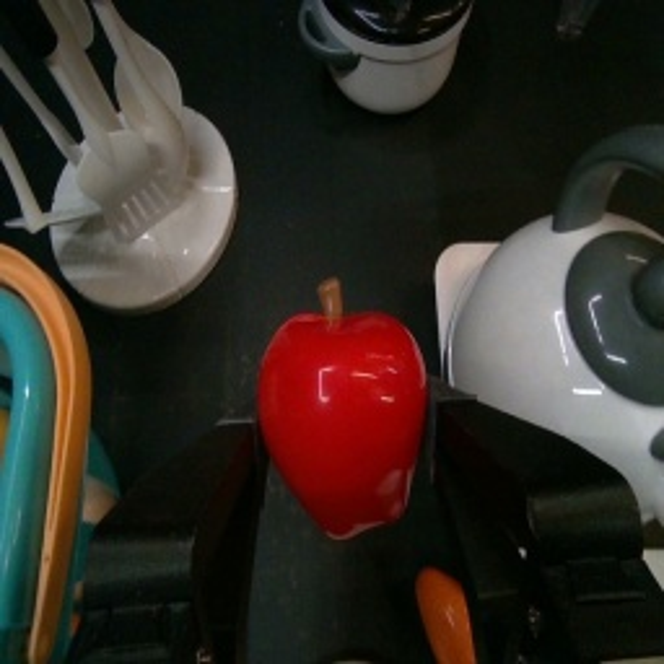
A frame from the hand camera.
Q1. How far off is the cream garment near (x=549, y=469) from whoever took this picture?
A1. I can't spot any cream garment.

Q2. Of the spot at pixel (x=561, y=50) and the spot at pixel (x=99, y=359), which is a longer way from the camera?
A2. the spot at pixel (x=561, y=50)

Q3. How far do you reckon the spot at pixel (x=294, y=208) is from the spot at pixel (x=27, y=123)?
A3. 8.8in

